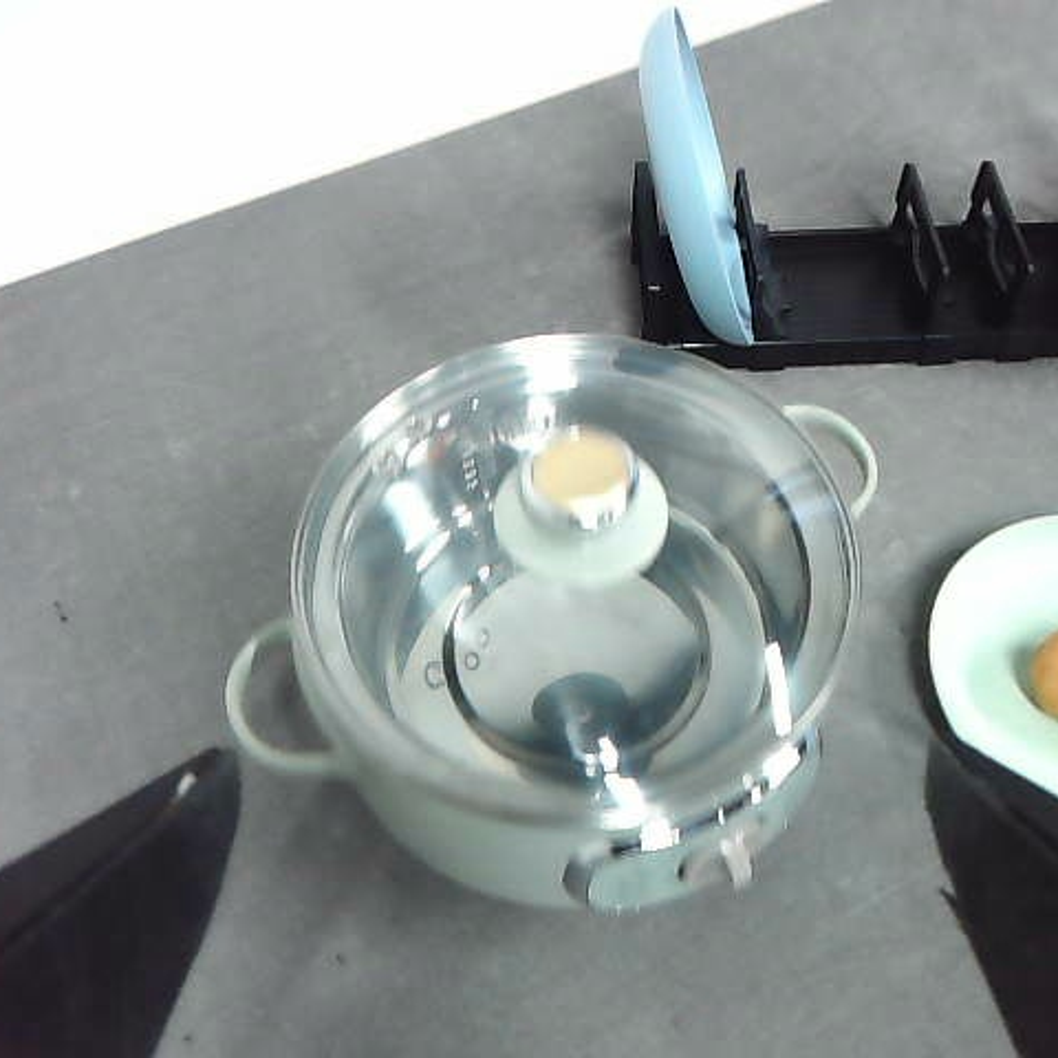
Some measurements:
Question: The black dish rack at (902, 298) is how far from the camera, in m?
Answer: 0.708

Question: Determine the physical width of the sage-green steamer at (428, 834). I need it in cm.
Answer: 23.5

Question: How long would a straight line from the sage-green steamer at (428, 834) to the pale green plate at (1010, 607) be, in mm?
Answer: 355

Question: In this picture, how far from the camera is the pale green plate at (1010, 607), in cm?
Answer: 57.7

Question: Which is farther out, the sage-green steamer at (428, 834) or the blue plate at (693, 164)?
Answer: blue plate

